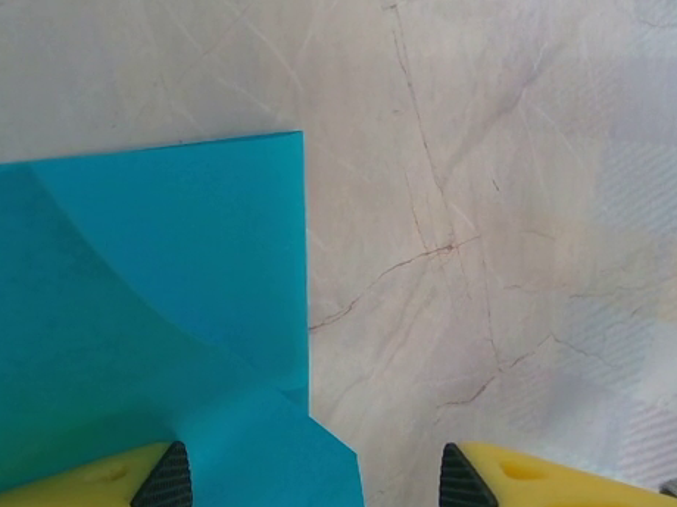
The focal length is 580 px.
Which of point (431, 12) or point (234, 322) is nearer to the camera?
point (234, 322)

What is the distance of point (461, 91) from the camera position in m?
0.13

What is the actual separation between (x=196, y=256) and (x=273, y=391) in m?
0.03

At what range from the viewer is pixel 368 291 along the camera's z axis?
0.12 meters

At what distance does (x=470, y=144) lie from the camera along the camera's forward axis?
5.44 inches

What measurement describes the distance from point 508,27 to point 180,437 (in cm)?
11.7

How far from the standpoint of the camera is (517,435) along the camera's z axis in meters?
0.20

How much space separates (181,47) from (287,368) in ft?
0.19

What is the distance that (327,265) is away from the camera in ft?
0.36

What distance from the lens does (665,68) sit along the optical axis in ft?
0.76

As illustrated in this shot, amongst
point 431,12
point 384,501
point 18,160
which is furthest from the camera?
point 384,501

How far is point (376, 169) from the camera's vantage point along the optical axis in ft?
0.38

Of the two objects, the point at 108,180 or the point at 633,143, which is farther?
the point at 633,143

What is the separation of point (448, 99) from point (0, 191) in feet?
0.31

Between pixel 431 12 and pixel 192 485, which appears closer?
pixel 192 485

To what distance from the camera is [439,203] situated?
0.13 meters

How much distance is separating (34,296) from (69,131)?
21mm

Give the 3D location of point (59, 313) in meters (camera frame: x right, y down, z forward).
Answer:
(-0.036, 0.008, 0.072)

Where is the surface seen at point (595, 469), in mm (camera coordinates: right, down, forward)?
(125, 106, 287)

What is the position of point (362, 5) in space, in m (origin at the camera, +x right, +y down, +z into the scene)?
(0.004, -0.044, 0.102)

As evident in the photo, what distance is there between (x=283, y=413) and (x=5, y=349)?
5.3cm

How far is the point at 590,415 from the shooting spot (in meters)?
0.26

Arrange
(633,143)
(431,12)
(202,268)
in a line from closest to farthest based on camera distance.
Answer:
(202,268)
(431,12)
(633,143)
